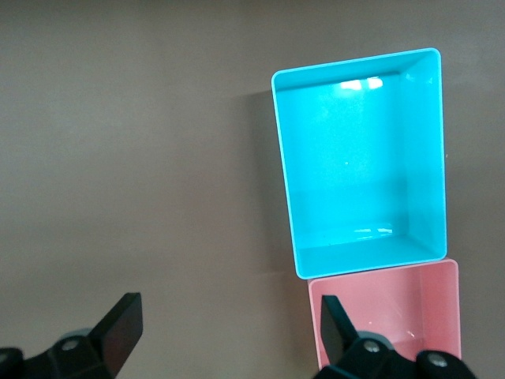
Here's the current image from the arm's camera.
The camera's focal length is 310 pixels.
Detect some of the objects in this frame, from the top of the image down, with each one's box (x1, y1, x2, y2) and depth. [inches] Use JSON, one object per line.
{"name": "blue plastic bin", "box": [272, 48, 447, 279], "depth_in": 21.6}
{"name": "pink plastic bin", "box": [309, 259, 461, 368], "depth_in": 23.5}

